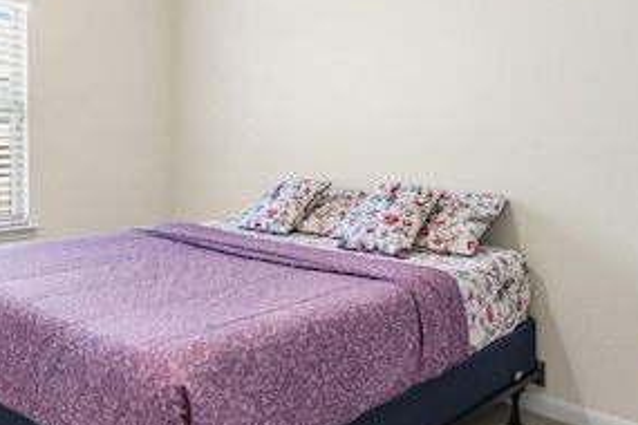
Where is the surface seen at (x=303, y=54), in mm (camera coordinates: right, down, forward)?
(-107, -938, 3739)

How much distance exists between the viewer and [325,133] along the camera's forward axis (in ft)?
12.2

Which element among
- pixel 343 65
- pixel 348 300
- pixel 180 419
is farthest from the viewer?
pixel 343 65

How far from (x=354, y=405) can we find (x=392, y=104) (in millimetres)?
1808

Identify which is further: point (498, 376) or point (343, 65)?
point (343, 65)

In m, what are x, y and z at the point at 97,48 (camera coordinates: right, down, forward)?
(-1.48, -1.09, 3.99)

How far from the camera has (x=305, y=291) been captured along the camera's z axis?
7.36ft

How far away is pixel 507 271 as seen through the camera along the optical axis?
113 inches

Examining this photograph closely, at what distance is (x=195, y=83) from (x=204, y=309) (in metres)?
2.74

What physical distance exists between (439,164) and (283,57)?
46.8 inches

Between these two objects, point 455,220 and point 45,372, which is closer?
point 45,372

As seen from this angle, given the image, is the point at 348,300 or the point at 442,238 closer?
the point at 348,300

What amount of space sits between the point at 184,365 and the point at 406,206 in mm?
1698

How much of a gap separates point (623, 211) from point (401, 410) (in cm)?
125

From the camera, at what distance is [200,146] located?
4.41 metres

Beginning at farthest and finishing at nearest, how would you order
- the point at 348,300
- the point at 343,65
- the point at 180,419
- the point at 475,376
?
the point at 343,65 > the point at 475,376 > the point at 348,300 > the point at 180,419

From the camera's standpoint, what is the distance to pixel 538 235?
305 centimetres

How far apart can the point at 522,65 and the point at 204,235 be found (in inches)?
64.4

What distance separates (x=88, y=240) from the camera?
2875mm

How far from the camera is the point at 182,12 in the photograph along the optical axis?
4.40 m

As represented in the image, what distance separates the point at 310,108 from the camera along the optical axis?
3.75m

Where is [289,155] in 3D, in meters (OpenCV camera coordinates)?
(-0.20, -0.36, 3.89)

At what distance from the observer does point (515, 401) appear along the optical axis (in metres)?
2.98
